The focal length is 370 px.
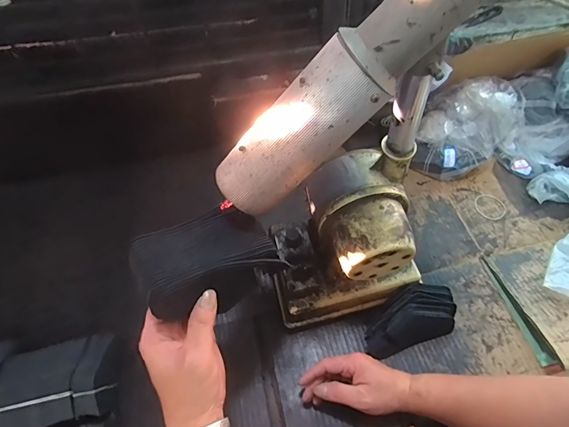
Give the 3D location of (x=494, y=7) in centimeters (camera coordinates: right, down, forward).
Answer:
(42.0, -41.1, 70.3)

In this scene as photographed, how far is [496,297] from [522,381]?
0.20 m

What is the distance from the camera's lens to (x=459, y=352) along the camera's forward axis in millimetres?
518

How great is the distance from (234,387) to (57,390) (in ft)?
0.69

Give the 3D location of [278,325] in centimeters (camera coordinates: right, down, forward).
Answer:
(-0.7, 17.0, 56.3)

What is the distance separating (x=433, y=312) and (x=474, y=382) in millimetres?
119

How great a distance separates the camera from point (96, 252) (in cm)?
65.6

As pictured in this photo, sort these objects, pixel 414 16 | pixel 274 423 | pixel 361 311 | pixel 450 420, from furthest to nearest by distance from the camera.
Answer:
1. pixel 361 311
2. pixel 274 423
3. pixel 450 420
4. pixel 414 16

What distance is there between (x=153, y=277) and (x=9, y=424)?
0.32m

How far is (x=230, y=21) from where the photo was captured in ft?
1.81

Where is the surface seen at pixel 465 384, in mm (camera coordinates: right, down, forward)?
(210, 198, 411)

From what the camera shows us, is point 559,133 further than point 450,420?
Yes

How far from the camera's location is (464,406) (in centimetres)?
39.9

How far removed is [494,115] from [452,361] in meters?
0.45

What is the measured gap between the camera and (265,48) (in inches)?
23.59

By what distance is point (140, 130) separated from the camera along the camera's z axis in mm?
725

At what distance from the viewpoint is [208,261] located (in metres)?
0.34

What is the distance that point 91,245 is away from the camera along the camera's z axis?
66.5 cm

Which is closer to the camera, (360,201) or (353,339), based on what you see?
(360,201)

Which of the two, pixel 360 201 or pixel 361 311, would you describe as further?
pixel 361 311

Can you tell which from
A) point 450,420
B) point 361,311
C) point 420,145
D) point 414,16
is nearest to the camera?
point 414,16

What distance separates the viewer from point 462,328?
53.5 cm

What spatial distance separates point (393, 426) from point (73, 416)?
1.301 ft
